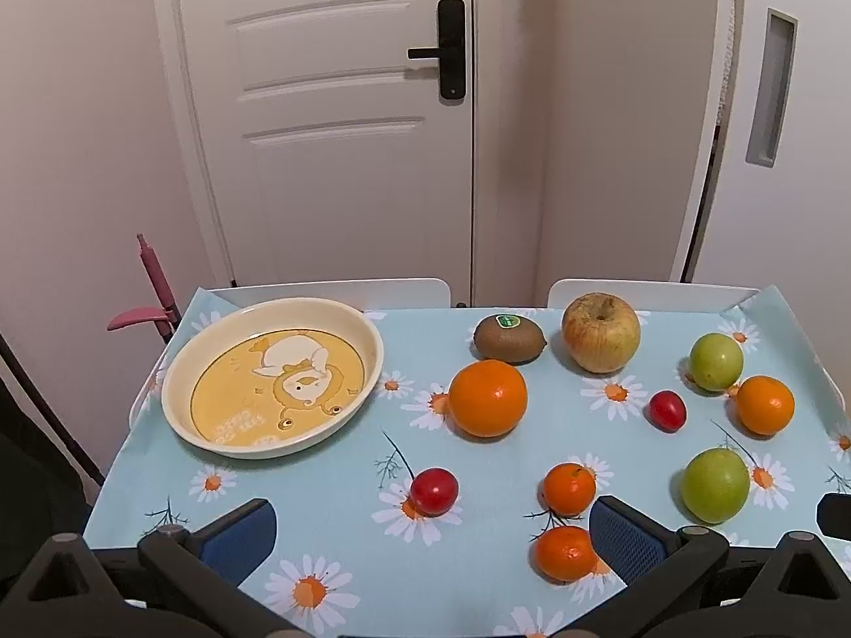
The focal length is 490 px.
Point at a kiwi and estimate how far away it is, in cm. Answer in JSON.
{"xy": [509, 338], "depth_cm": 42.6}
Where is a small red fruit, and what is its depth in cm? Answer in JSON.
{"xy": [665, 406], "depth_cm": 37.3}
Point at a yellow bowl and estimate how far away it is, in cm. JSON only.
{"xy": [266, 382], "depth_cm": 42.5}
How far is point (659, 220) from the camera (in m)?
0.571
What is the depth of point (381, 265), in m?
1.431
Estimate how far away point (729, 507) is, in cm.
29.1
